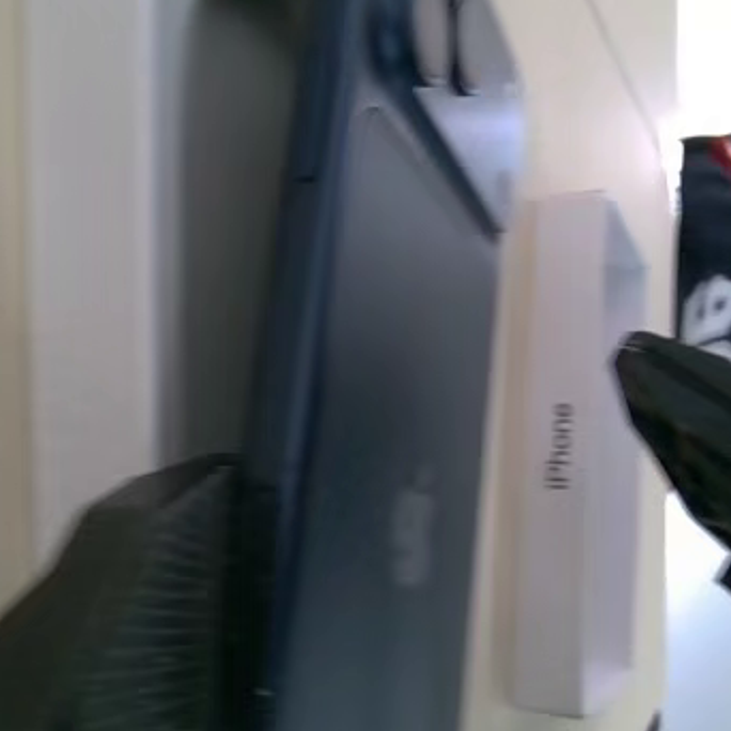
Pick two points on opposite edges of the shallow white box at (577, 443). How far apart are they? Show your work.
Actual size ~ 20.8 cm
Edge pixels: (569, 714), (585, 193)
Size in the image = sqrt((585 - 569)**2 + (714 - 193)**2) = 521 px
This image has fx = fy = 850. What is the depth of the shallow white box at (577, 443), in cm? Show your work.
Distance = focal length * actual size / size in the image = 850 * 20.8 / 521 = 33.9 cm
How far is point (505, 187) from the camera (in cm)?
19.4
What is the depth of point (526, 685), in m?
0.335
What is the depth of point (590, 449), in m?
0.332
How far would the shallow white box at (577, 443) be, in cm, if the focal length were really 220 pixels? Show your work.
Distance = focal length * actual size / size in the image = 220 * 20.8 / 521 = 8.8 cm
